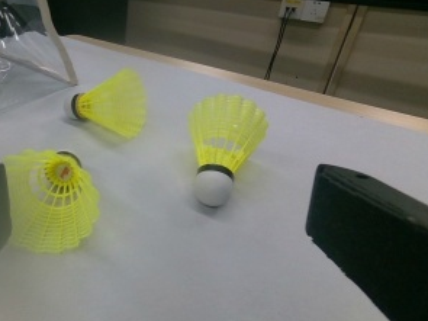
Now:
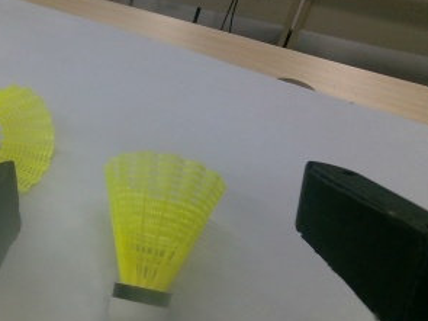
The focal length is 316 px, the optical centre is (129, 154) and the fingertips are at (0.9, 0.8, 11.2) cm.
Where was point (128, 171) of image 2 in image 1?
[208, 106]
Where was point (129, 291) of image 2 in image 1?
[210, 165]
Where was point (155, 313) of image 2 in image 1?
[227, 180]
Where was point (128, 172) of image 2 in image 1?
[208, 107]
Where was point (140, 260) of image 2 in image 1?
[216, 152]
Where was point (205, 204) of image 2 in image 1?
[256, 128]
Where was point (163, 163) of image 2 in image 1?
[230, 100]
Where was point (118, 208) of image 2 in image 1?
[200, 129]
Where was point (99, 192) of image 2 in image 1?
[178, 142]
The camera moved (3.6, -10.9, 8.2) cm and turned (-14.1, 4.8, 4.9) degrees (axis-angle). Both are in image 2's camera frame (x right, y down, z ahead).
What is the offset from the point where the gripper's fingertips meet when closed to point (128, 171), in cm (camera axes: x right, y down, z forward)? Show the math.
Same point in image 1: (208, 106)
Lens distortion: small
Corrected for the turn = (208, 106) rotated by (14.1, -4.8, -4.9) degrees = (177, 17)
Shift in y = 17 - 171 = -154 px
Pixels from centre = 17 - 154 = -137 px
Depth = (focal length * move down - pixels from centre * move ahead) / shift = (316 * (-10.9) - (-137) * 8.2) / (-154) = (-3444.4 - (-1123.4)) / (-154) = -2321 / (-154) = 15.1 cm
Right of the camera = (x - centre x) * depth / focal length = (128 - 129) * 15.1 / 316 = 0.0 cm
Down from the camera = (y - centre y) * depth / focal length = (171 - 154) * 15.1 / 316 = 0.8 cm
From the fingertips = (right, down, depth) - fingertips = (0.0, 0.8, 15.1) - (0.9, 0.8, 11.2) = (-0.9, 0.0, 3.9) cm
Between the fingers? no
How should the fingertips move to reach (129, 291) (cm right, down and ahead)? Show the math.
Same point in image 1: (210, 165)
Lens distortion: small
Corrected for the turn = (210, 165) rotated by (14.1, -4.8, -4.9) degrees = (181, 81)
Shift in y = 81 - 291 = -210 px
Pixels from centre = 81 - 154 = -73 px
Depth = (focal length * move down - pixels from centre * move ahead) / shift = (316 * (-10.9) - (-73) * 8.2) / (-210) = (-3444.4 - (-598.6)) / (-210) = -2845.8 / (-210) = 13.6 cm
Right of the camera = (x - centre x) * depth / focal length = (129 - 129) * 13.6 / 316 = 0.0 cm
Down from the camera = (y - centre y) * depth / focal length = (291 - 154) * 13.6 / 316 = 5.9 cm
From the fingertips = (right, down, depth) - fingertips = (0.0, 5.9, 13.6) - (0.9, 0.8, 11.2) = (-0.9, 5.1, 2.4) cm
Between the fingers? no
